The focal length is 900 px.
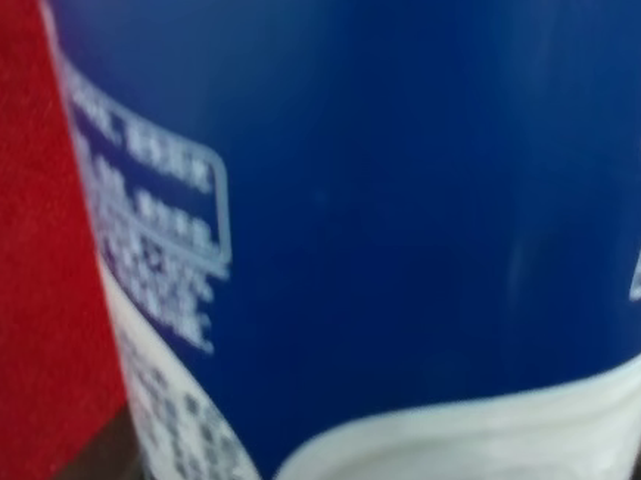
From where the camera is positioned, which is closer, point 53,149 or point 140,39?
point 140,39

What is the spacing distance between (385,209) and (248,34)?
0.01 m

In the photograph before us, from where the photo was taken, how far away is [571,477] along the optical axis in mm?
71

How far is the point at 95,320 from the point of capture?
38.1 cm

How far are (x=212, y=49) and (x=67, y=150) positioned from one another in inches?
14.27

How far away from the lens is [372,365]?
0.06 meters

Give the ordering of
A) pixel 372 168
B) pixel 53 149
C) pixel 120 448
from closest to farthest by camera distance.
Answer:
pixel 372 168 < pixel 120 448 < pixel 53 149

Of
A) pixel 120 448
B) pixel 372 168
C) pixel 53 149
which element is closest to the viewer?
pixel 372 168

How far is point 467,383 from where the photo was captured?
2.47 inches

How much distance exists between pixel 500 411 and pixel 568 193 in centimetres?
1.7

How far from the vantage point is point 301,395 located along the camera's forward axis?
0.06m

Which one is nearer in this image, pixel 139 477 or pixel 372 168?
pixel 372 168

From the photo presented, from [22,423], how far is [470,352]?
1.116 ft

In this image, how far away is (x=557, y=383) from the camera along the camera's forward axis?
65mm

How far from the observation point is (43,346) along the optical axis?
378mm

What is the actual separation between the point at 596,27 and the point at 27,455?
35.5 centimetres

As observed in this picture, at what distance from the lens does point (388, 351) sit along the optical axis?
61 mm

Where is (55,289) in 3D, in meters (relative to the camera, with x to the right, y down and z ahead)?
(-0.111, 0.020, 0.384)

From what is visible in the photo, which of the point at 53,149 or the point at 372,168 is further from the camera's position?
the point at 53,149

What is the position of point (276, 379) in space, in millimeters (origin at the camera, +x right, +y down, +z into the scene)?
(-3, 10, 64)

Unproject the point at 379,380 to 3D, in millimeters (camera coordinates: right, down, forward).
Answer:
(4, 10, 62)

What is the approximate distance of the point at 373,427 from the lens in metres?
0.06
